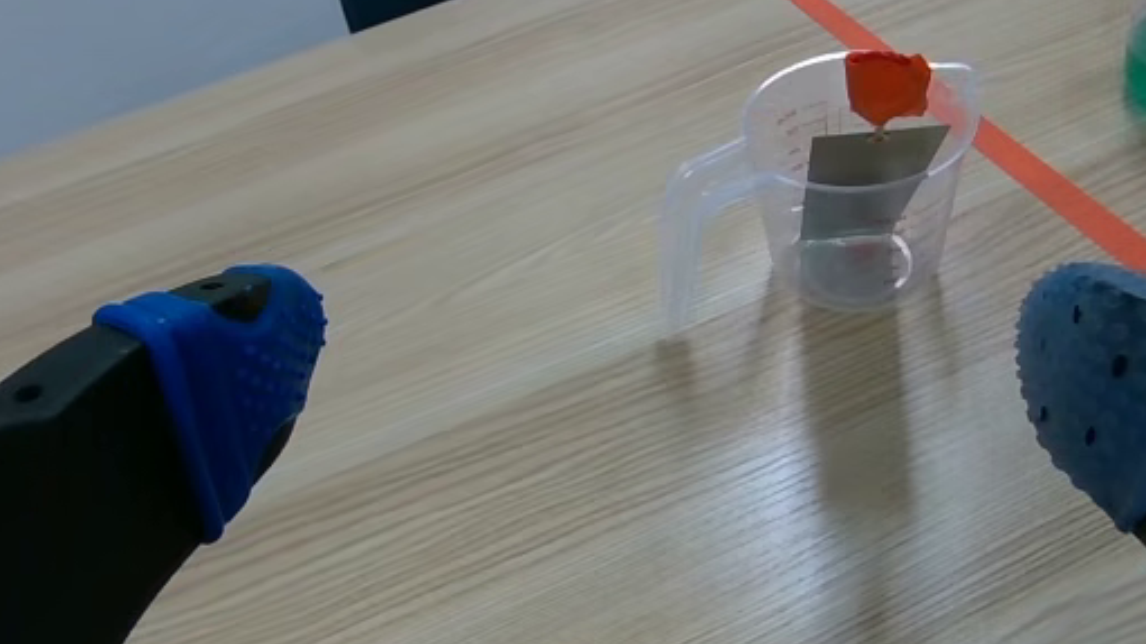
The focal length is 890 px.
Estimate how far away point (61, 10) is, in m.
0.741
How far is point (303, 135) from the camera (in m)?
0.578
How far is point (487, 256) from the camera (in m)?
0.462
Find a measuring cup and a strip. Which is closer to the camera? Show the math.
Measuring cup: pixel (886, 250), depth ≈ 35.1 cm
Strip: pixel (1129, 250), depth ≈ 38.9 cm
Comparison: 35.1 < 38.9
Closer: measuring cup
